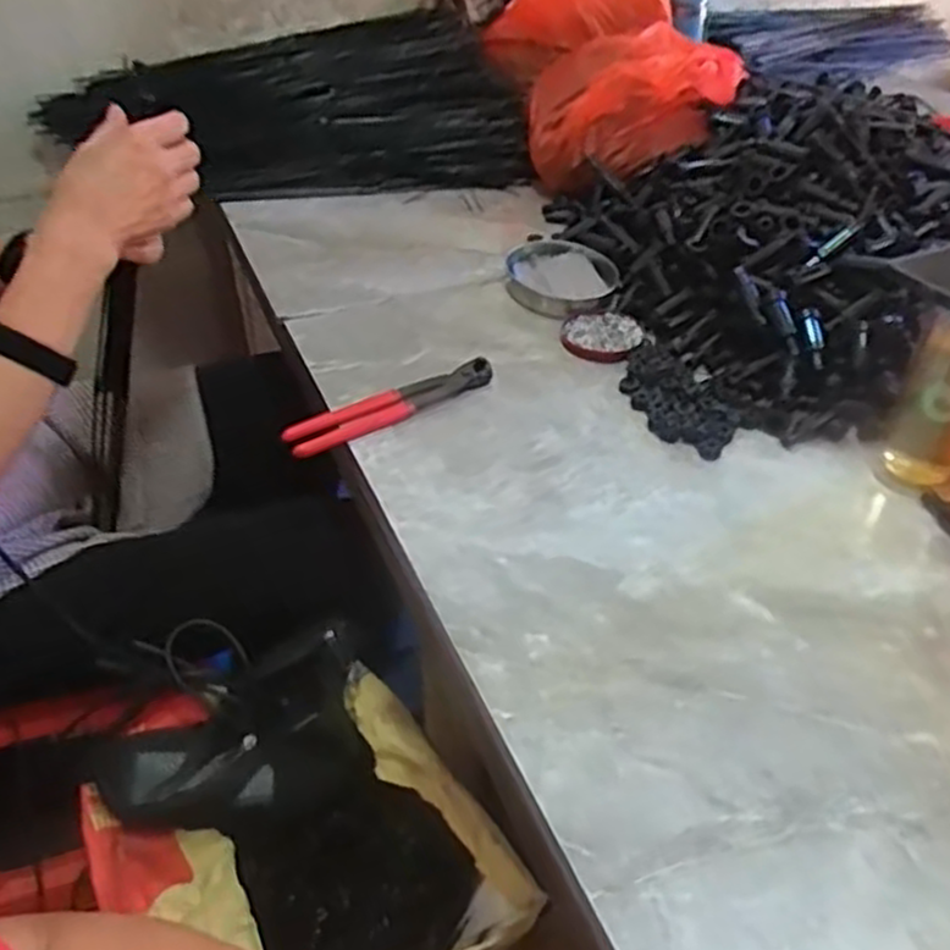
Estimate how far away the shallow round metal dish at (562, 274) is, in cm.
98.8
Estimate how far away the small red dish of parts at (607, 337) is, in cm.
90.1
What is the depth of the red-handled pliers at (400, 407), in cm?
80.0
